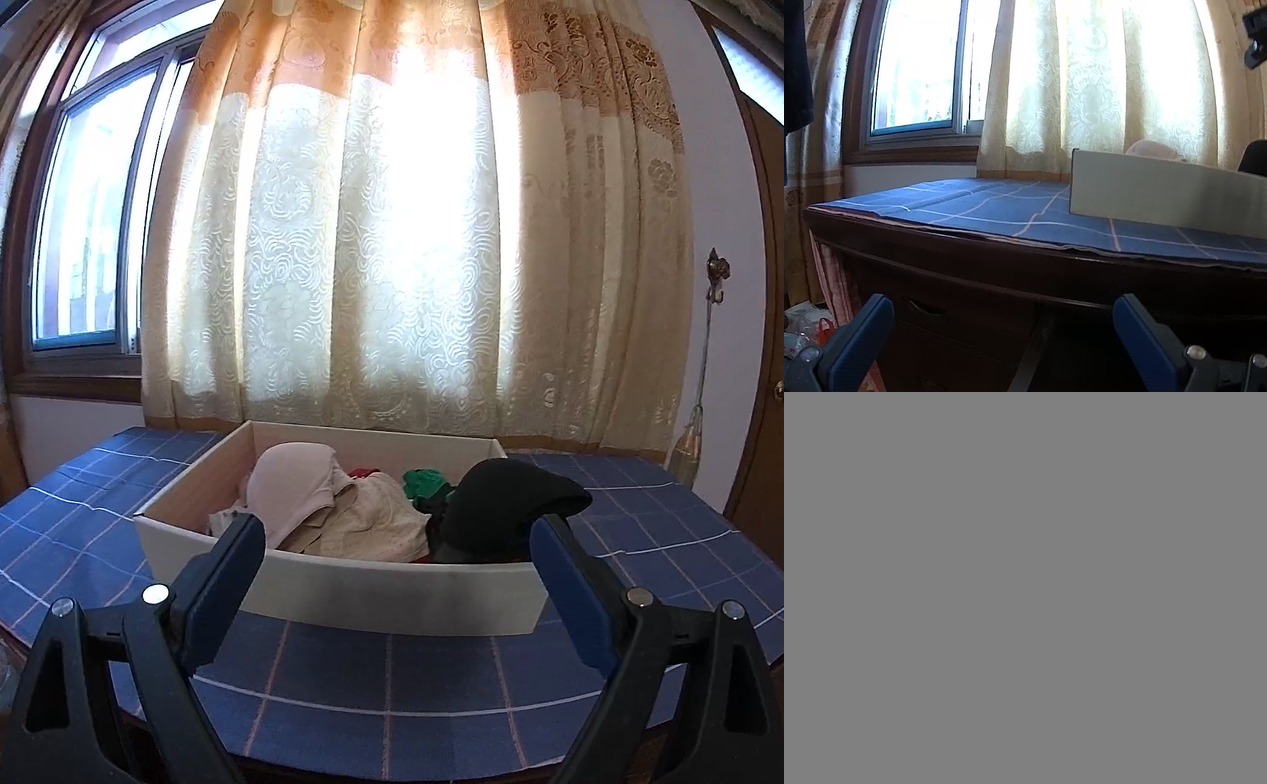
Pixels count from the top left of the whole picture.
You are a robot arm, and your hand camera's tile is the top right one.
Estimate the camera's range to the dark wooden table at pixel x=1054, y=271. Give it in centimeters. Use a full sentence.

From the look of it, the dark wooden table at pixel x=1054, y=271 is 21.0 cm from the camera.

quick q: pixel x=831, y=255 under 70 cm from the cam?

yes

What depth does the camera see the drawer at pixel x=1179, y=198 at in centimeters? Use a full sentence.

The drawer at pixel x=1179, y=198 has a depth from the camera of 30.2 cm.

Tell me the distance from the camera to pixel x=1049, y=176. Give it in centimeters. Use a full sentence.

The z-distance from the camera to pixel x=1049, y=176 is 79.0 cm.

Work out which of pixel x=1036, y=5 and pixel x=830, y=108 is closer to the camera. Use a full sentence.

Of pixel x=1036, y=5 and pixel x=830, y=108, the lower depth value goes to pixel x=1036, y=5.

Tell me how far it is between the dark wooden table at pixel x=1054, y=271 and the drawer at pixel x=1179, y=198. Give it in centimeters. Use a full sentence.

Between the dark wooden table at pixel x=1054, y=271 and the drawer at pixel x=1179, y=198, the distance is 20.9 cm.

How far from pixel x=1171, y=241 is pixel x=1049, y=176 in centimeters? Use a full sentence.

Measured in 3D, the distance from pixel x=1049, y=176 to pixel x=1171, y=241 is 56.7 cm.

